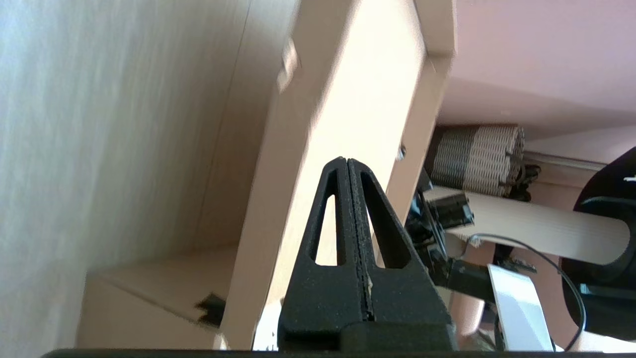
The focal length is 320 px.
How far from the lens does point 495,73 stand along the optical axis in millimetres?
780

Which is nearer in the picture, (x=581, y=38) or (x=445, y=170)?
(x=581, y=38)

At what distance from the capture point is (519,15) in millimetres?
584

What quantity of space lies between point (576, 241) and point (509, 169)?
10.31 inches

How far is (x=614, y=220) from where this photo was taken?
0.859 meters

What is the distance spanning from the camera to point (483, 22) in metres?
0.626

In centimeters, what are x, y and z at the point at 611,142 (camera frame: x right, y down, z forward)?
(89.1, -12.4, 97.3)

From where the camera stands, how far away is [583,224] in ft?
2.879

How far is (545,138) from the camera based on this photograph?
3.502 ft

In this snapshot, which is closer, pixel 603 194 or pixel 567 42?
pixel 567 42

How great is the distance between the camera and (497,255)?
1181 mm

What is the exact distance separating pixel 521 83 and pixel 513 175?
1.156 ft

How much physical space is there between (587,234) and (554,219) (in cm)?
8.5

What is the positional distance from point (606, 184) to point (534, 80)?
43.8 centimetres

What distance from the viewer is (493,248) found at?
114.2 cm

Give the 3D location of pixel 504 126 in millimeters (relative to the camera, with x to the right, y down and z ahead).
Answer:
(592, -182, 1028)

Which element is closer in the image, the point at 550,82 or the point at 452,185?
the point at 550,82

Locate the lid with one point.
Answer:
[348, 99]
